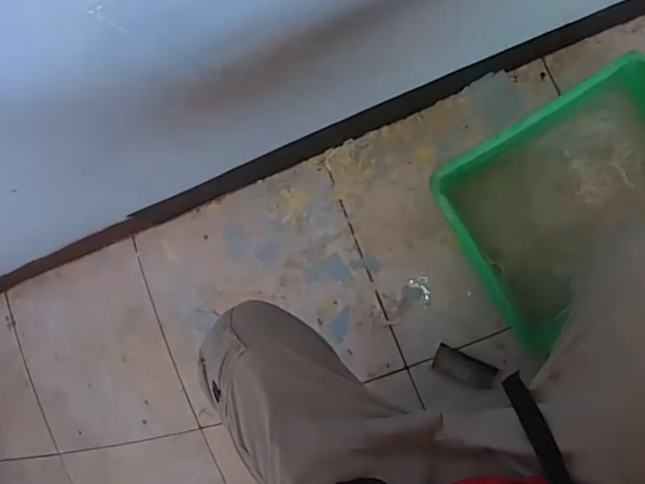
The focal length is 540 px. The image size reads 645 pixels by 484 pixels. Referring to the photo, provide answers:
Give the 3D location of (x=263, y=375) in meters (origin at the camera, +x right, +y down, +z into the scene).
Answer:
(-0.068, 0.150, 0.594)

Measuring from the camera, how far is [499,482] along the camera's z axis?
523 millimetres

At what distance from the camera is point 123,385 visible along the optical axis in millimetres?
1009

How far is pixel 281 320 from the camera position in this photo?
0.652 meters

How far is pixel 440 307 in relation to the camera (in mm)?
853

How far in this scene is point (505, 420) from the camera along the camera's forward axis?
0.554 metres

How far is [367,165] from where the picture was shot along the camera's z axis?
35.19 inches

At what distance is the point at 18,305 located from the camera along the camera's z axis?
3.613ft

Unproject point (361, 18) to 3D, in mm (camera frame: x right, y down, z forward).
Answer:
(36, -215, 495)

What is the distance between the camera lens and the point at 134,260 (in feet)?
3.281

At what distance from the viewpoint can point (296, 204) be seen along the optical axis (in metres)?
0.920

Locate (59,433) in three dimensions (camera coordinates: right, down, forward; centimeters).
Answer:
(-59.8, 45.7, 107.8)
